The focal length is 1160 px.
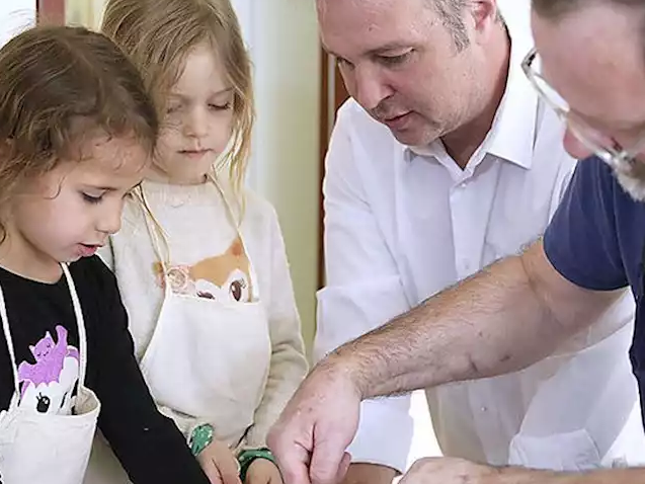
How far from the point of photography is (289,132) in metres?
2.86

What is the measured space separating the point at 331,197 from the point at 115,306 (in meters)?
0.35

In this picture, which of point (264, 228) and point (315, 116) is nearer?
point (264, 228)

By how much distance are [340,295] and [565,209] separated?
388mm

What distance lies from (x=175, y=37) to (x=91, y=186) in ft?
0.91

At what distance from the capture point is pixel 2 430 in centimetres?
122

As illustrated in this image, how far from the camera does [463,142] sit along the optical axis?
57.3 inches

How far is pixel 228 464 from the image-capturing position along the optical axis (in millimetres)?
1437

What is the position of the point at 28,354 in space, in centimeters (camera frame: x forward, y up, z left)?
(125, -12, 31)

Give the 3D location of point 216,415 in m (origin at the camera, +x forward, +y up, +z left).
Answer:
(1.48, -0.22, 0.14)

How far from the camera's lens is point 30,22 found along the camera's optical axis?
1.57 metres

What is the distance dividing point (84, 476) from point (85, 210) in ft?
1.19

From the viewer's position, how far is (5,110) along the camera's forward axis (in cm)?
125

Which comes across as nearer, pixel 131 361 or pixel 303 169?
pixel 131 361

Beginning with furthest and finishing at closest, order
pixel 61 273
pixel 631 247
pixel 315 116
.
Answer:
pixel 315 116 > pixel 61 273 > pixel 631 247

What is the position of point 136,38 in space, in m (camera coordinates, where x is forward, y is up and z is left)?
(1.45, 0.25, 0.23)

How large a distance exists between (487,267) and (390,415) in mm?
289

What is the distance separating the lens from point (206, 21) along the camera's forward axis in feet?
4.75

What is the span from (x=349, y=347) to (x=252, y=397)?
272 millimetres

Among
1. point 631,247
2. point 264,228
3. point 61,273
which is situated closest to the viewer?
point 631,247

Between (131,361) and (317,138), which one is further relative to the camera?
(317,138)

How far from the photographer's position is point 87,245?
1.25 meters

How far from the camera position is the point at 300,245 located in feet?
9.67
